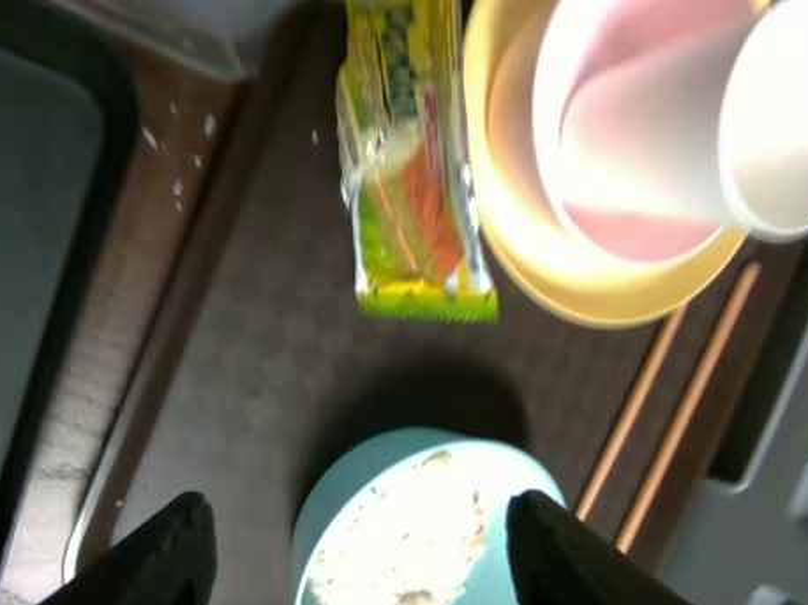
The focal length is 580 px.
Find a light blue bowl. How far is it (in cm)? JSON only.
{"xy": [390, 450], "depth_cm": 22.8}
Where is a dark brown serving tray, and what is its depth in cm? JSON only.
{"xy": [279, 376], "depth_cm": 22.8}
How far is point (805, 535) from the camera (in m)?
0.275
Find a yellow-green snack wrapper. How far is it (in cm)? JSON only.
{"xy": [406, 184], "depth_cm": 21.3}
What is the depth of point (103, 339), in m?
0.202
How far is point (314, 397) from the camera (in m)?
0.235
